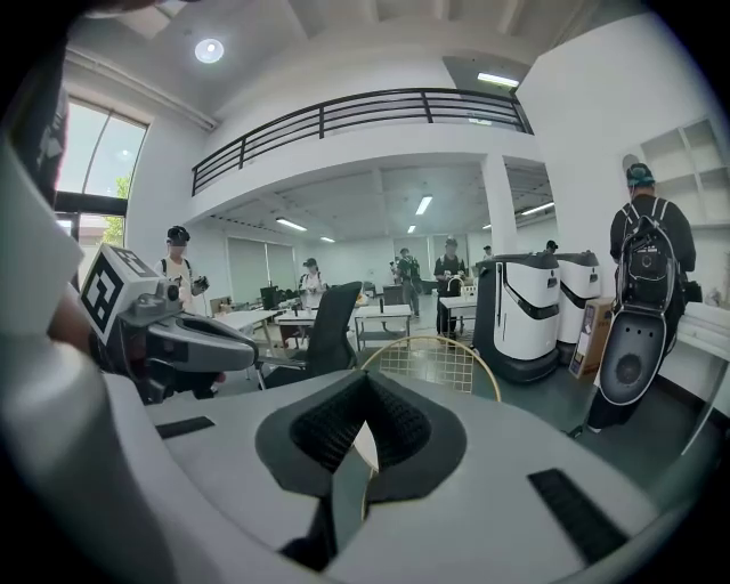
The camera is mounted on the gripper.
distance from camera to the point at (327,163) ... 6.0 ft
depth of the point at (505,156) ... 4.9 ft
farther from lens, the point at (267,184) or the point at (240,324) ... The point at (267,184)
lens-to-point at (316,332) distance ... 2.3 ft
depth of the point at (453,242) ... 8.7 ft
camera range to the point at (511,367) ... 3.6 ft
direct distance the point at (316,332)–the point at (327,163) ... 6.8 ft
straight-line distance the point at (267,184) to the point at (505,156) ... 10.5 ft
